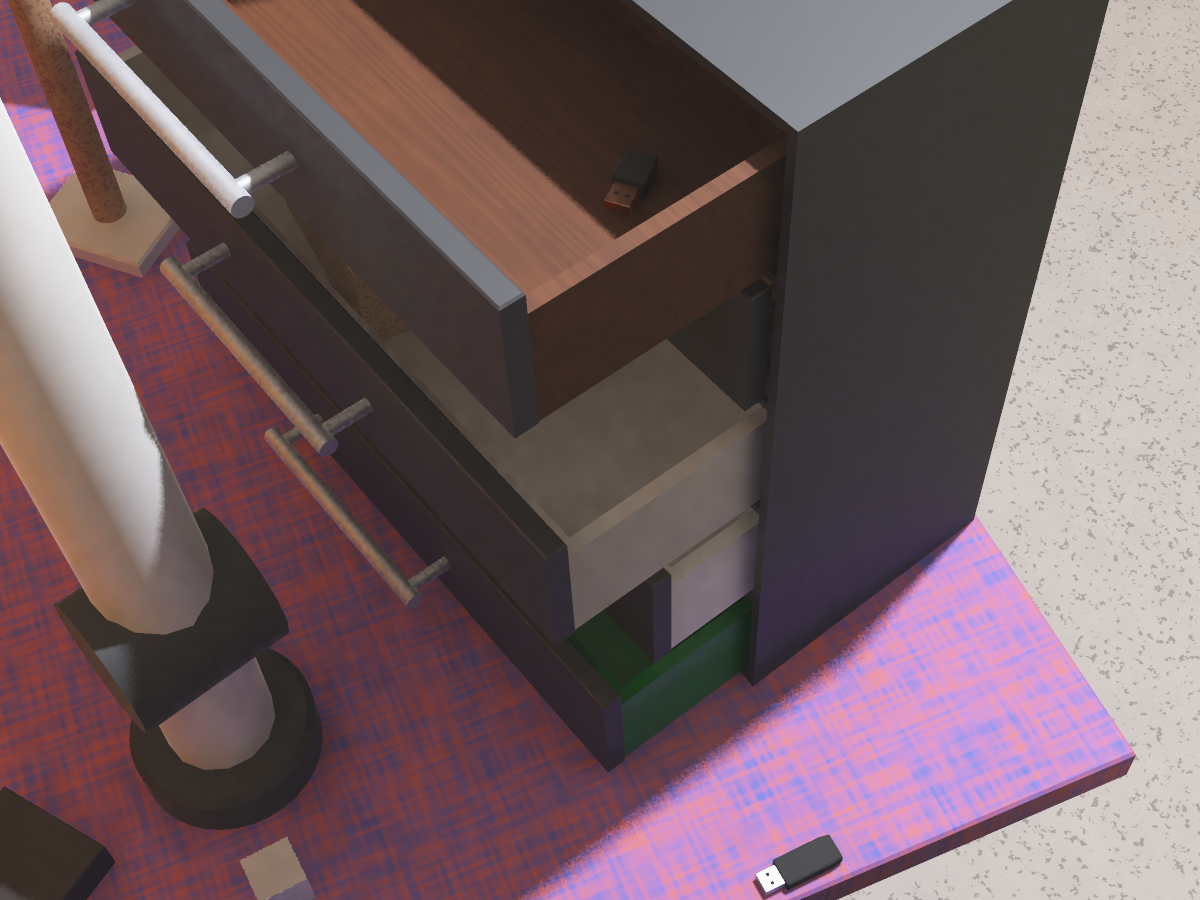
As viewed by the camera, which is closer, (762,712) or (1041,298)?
(762,712)

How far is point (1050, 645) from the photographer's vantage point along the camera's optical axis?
1005 mm

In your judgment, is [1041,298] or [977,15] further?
[1041,298]

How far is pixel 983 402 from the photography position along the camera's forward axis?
37.00 inches

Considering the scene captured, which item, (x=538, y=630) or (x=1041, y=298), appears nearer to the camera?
(x=538, y=630)

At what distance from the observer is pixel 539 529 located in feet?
2.480

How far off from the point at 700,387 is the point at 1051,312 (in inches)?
57.68

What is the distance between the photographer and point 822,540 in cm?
91.9

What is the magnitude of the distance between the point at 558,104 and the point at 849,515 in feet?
0.939

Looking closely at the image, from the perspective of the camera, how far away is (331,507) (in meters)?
1.018

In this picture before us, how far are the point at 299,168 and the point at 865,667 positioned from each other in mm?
475

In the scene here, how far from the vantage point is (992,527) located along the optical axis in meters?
2.057

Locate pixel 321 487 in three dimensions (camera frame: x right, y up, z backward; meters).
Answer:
(-0.167, -0.023, -1.027)

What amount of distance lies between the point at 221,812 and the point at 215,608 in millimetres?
156

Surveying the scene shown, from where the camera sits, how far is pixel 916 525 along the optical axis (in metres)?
0.998

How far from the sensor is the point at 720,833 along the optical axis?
0.944m

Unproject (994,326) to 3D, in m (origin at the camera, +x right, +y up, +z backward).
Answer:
(0.204, 0.064, -0.881)

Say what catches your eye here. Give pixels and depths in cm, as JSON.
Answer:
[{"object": "plug", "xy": [800, 865], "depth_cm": 92.2}]
